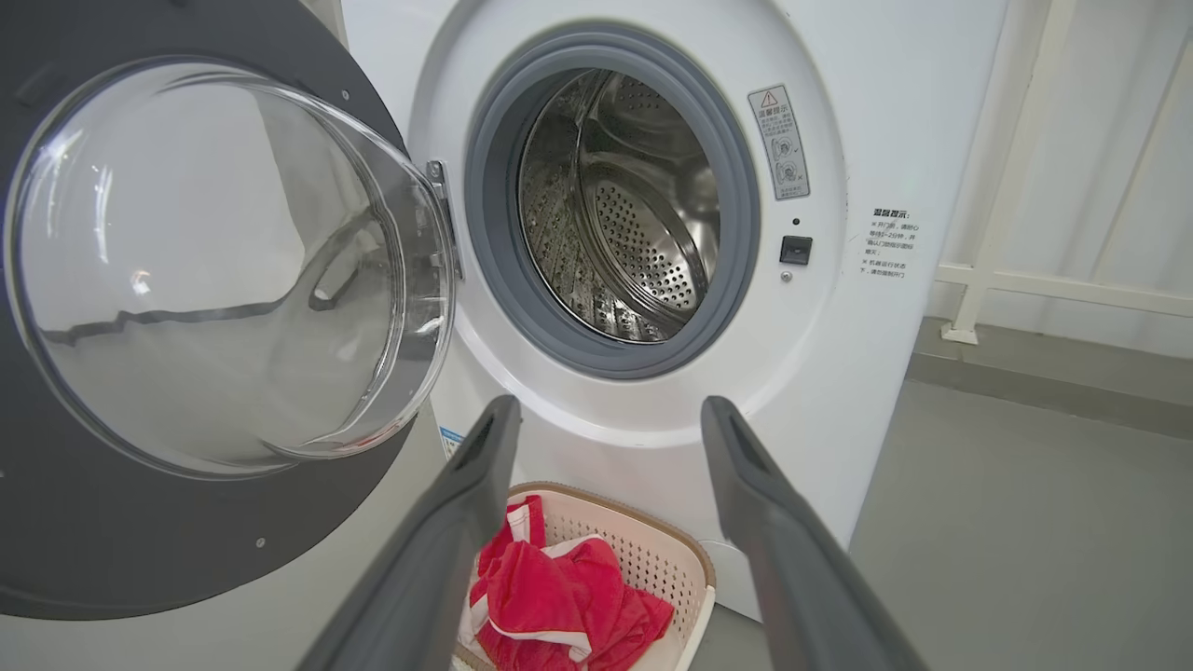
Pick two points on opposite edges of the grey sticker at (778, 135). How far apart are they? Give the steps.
Actual span ≈ 8.3 cm
Edges: (766, 88), (796, 198)
Apparent span = √((796 − 766)² + (198 − 88)²) = 114 px
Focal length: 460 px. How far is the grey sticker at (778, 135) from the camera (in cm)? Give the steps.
Depth = focal length × actual span ÷ apparent span = 460 × 8.3 ÷ 114 = 33.5 cm
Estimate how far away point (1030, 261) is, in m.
1.034
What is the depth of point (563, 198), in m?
0.832
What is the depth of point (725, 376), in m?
0.453
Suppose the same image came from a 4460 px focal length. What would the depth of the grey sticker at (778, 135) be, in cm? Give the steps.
Depth = focal length × actual span ÷ apparent span = 4460 × 8.3 ÷ 114 = 324.7 cm
